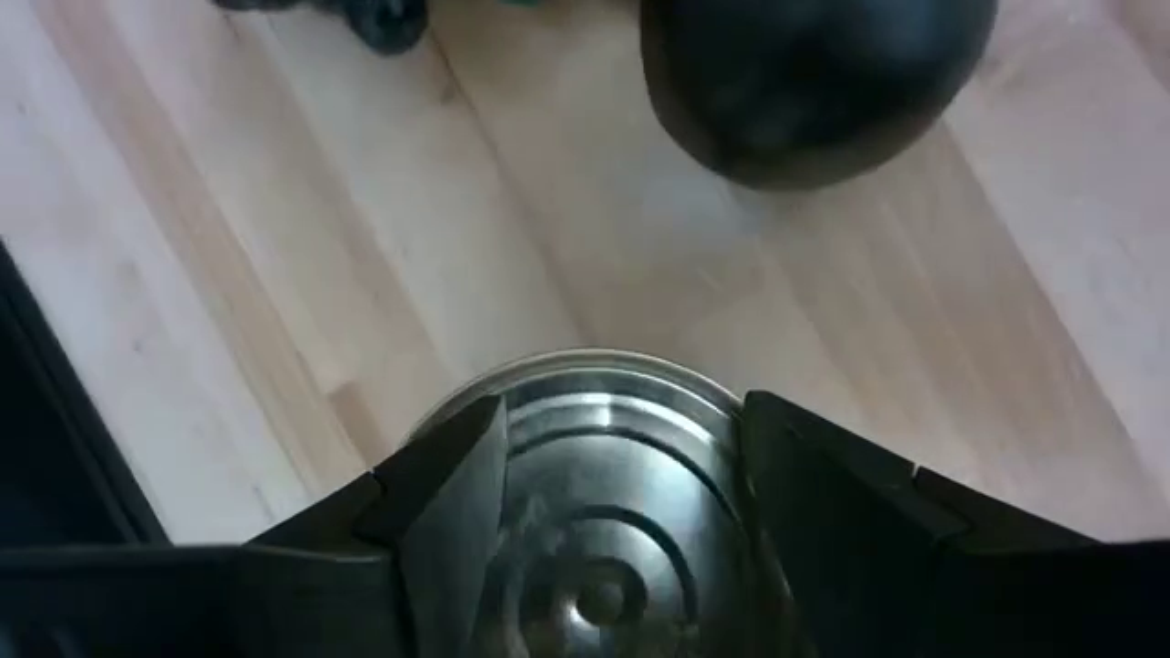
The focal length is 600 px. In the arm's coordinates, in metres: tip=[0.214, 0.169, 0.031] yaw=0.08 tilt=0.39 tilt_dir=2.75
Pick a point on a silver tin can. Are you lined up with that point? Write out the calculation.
Silver tin can: at (595, 494)
Going straight down, the gripper lands at: (639, 425)
Gap right in the image ≈ -0.006 m
Gap up in the image ≈ -0.012 m
Image right, in the arm's axes = (cos(yaw), sin(yaw)) = (cos(0.08), sin(0.08)) = (0.997, 0.080)
Image up, in the arm's axes = (-sin(yaw), cos(yaw)) = (-0.080, 0.997)
Move = gap right · image right + gap up · image up = -0.006 · (0.997, 0.080) + (-0.012) · (-0.080, 0.997) = (-0.005, -0.012) m
Goal = tip + move = (0.214, 0.169) + (-0.005, -0.012) = (0.209, 0.157) m
Distance to move = √((-0.005)² + (-0.012)²) = 0.013 m
Lined up (within 0.02 m)? 0.013 < 0.02, so yes
